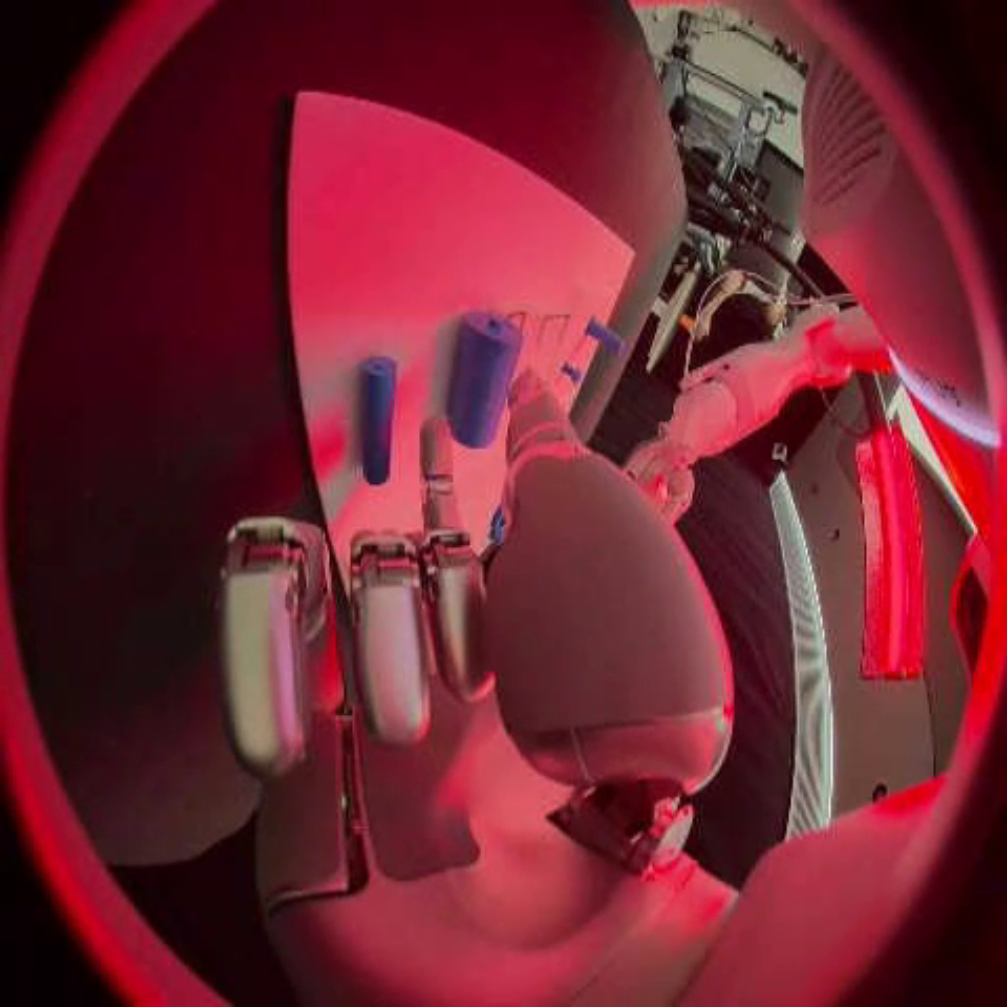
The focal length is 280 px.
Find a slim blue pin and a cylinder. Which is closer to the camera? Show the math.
Slim blue pin: pixel (378, 416), depth: about 10.6 cm
Cylinder: pixel (481, 378), depth: about 14.1 cm
Comparison: 10.6 < 14.1
Closer to the camera: slim blue pin
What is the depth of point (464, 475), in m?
0.24
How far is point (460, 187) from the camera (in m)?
0.09
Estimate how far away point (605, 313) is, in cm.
32.1
